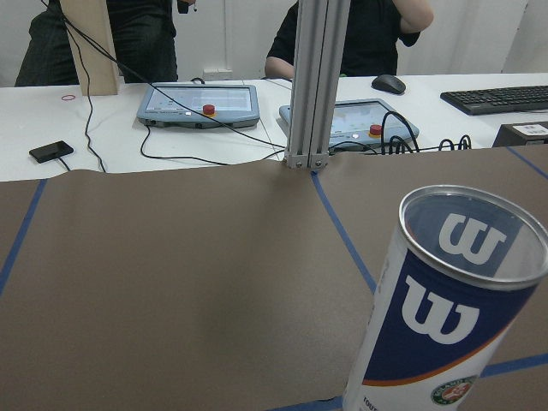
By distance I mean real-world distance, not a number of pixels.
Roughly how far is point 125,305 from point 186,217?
0.154 metres

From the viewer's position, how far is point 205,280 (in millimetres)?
446

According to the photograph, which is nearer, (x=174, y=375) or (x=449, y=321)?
(x=449, y=321)

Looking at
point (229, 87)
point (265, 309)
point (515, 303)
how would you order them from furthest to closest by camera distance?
1. point (229, 87)
2. point (265, 309)
3. point (515, 303)

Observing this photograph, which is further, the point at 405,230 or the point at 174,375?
the point at 174,375

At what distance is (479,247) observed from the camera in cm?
24.3

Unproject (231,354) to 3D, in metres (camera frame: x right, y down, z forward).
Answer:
(-0.040, 0.138, 0.374)

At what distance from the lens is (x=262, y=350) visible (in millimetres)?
378

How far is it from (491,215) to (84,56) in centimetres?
110.0

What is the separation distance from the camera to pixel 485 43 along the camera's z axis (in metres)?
2.164

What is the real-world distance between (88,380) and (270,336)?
0.546 feet

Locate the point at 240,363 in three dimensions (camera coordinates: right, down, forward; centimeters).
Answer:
(-3.1, 14.4, 36.7)

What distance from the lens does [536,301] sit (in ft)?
1.456

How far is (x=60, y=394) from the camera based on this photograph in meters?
0.335

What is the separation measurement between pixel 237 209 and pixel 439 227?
341 millimetres

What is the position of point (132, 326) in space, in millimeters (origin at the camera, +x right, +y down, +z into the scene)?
(-140, 118, 393)

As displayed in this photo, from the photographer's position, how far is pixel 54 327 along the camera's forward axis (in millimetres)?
386

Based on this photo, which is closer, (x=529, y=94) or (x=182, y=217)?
(x=182, y=217)

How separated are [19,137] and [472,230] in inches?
38.60

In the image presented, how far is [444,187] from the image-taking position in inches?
9.09

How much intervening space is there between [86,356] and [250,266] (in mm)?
190

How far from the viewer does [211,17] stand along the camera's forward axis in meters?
2.256

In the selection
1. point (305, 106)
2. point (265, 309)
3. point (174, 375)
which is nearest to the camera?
point (174, 375)
